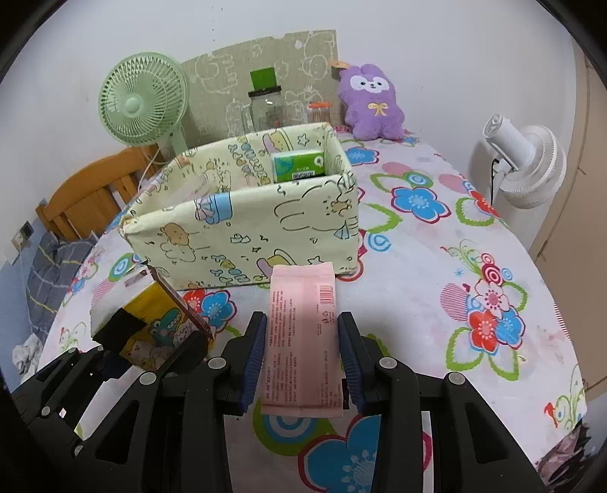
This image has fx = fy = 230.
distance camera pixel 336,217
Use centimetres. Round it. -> About 16 centimetres
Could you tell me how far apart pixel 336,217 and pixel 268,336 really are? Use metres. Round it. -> About 0.09 metres
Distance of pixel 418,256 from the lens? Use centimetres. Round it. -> About 21 centimetres
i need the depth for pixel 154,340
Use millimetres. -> About 103 millimetres
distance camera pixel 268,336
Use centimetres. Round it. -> About 11 centimetres
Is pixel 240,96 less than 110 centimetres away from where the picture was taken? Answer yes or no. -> Yes
